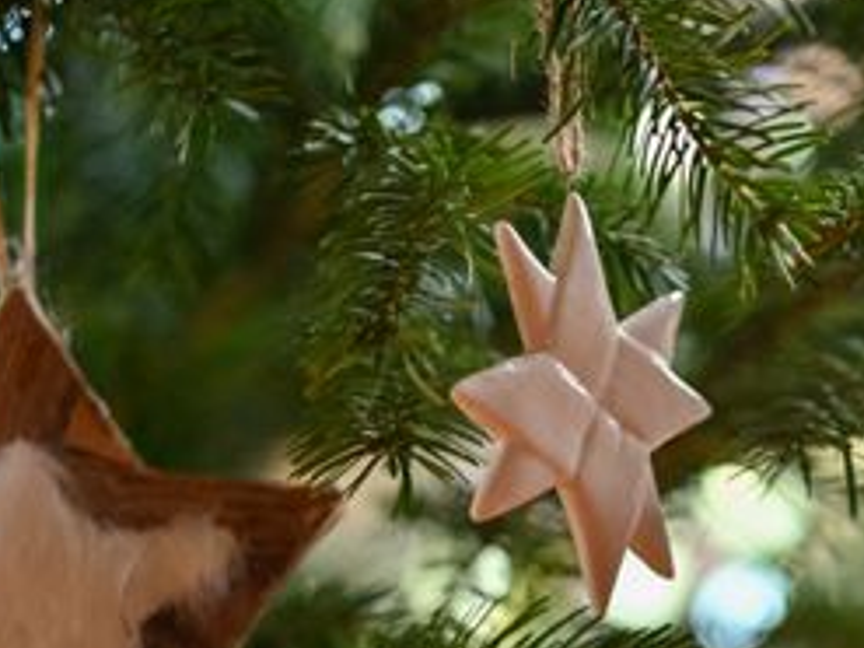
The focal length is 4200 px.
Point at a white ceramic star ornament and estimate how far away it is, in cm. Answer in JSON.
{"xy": [582, 404], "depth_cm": 80.0}
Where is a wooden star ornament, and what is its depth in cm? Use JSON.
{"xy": [29, 611], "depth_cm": 80.5}
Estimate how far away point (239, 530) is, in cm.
81.6
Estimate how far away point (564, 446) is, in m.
0.798
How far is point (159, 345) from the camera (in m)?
1.064
